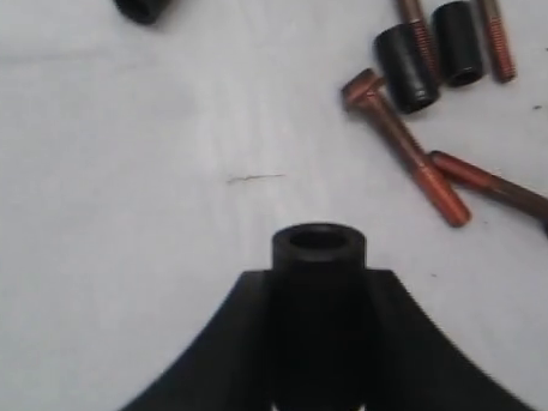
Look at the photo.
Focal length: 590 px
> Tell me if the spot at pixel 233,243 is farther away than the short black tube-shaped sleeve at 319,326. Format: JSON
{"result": true}
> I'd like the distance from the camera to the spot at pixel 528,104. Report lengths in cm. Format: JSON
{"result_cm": 26.4}
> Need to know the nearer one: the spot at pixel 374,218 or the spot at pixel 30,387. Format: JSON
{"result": "spot at pixel 30,387"}
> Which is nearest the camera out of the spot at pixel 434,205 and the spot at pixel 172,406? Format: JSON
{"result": "spot at pixel 172,406"}
